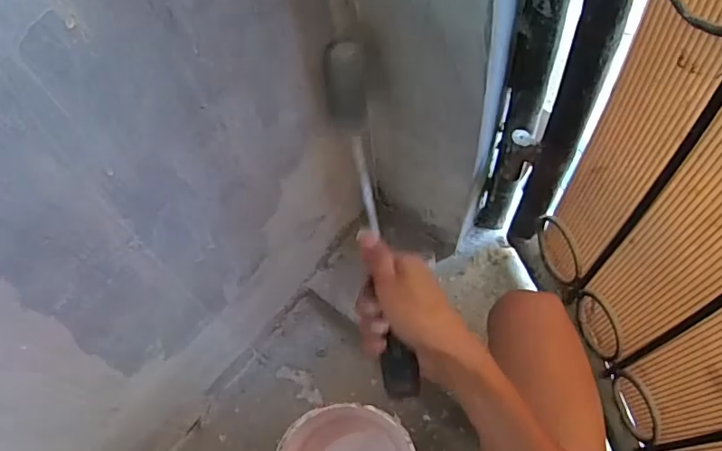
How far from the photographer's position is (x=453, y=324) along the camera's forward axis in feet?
1.358

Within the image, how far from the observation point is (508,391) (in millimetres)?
396

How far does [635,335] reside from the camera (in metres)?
0.575

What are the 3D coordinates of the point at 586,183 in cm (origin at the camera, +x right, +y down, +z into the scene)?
(24.9, -5.0, 57.7)

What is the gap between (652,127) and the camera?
1.402 ft

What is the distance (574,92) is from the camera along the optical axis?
1.629ft

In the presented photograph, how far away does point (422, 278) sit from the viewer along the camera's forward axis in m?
0.445

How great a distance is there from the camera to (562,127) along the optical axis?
0.551 meters

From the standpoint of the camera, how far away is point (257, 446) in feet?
2.461

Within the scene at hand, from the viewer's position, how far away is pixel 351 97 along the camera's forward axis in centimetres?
57.3

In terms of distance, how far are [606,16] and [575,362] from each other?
33.0 cm

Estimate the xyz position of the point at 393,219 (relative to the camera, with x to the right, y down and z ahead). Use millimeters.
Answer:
(50, -10, 840)

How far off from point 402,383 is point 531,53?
333 millimetres

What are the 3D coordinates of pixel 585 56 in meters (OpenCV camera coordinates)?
(0.201, -0.150, 0.449)
